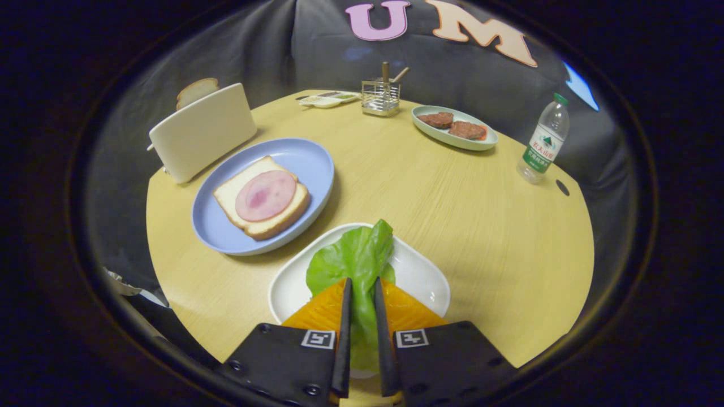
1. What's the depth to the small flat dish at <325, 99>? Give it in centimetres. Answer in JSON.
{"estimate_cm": 47.1}
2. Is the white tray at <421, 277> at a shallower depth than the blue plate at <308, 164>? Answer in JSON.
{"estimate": true}
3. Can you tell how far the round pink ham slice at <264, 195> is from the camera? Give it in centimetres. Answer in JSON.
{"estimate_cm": 19.9}
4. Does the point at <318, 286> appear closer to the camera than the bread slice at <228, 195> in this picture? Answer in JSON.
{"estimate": true}
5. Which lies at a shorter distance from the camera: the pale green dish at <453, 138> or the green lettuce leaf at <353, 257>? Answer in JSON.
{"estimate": "green lettuce leaf"}
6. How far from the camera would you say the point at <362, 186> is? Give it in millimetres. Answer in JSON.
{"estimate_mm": 255}
